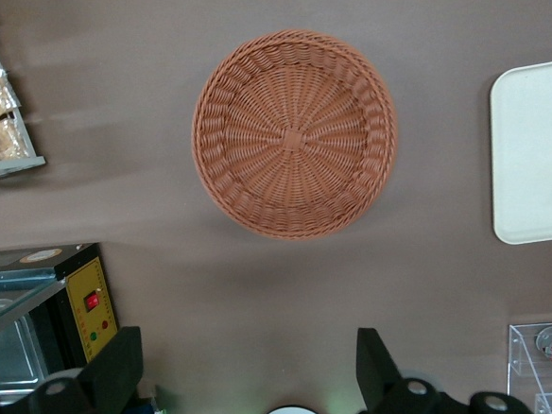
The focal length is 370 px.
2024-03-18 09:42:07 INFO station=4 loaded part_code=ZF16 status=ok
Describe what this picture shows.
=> A woven basket sits on a grey surface between a tray and a machine, with dark gripper parts visible along the bottom edge.
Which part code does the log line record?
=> The log line records part code ZF16.
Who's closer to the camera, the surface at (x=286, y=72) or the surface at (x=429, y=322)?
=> surface at (x=286, y=72)
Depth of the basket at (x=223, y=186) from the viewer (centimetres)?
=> 56.9
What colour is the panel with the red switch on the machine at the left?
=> The panel is yellow.
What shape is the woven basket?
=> Round, like a shallow bowl
